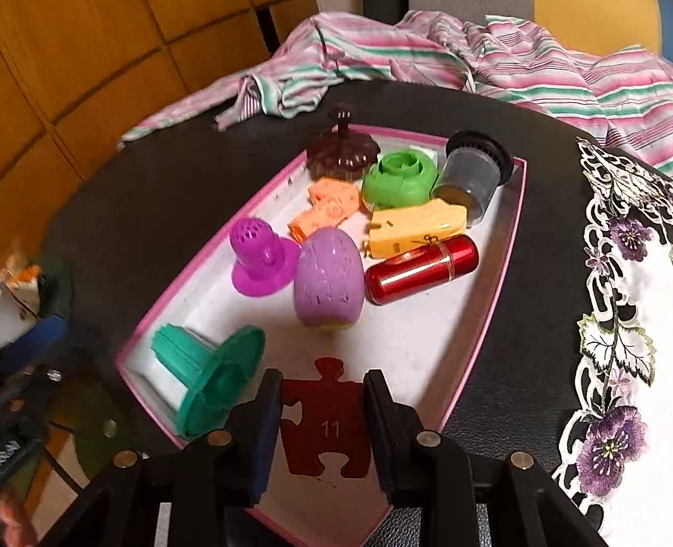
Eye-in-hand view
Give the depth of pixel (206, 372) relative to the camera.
About 0.151 meters from the camera.
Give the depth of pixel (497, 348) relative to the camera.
About 0.165 meters from the camera.
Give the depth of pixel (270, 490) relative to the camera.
About 0.138 meters from the camera.
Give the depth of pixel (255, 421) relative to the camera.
About 0.084 meters from the camera.
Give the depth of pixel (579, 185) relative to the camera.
About 0.232 meters from the camera.
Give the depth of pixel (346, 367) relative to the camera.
About 0.177 meters from the camera.
